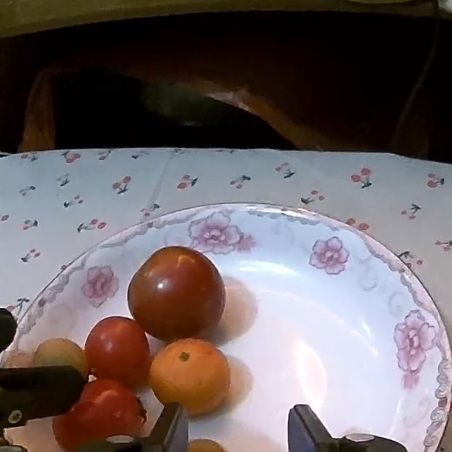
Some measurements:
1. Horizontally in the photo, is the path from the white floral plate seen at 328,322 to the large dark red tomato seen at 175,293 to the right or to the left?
left
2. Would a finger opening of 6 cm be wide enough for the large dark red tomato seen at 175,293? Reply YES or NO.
YES
